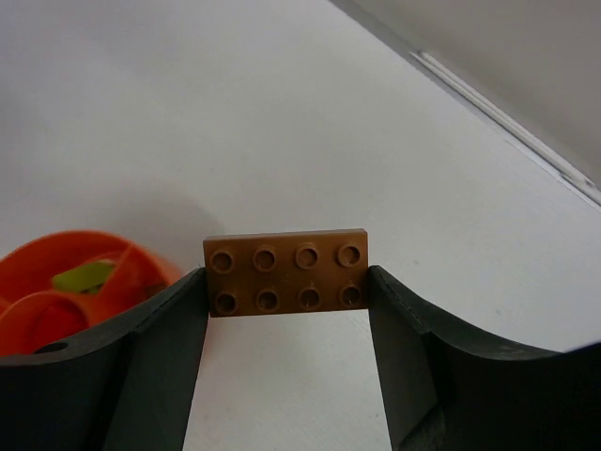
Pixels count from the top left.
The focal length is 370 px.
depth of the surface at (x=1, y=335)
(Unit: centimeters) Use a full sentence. The photo places the surface at (x=1, y=335) at a depth of 22.0 cm.
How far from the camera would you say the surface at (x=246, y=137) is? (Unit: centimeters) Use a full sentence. The surface at (x=246, y=137) lies at roughly 37.0 cm from the camera.
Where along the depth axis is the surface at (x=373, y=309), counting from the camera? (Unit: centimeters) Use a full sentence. The estimated depth of the surface at (x=373, y=309) from the camera is 13.6 cm.
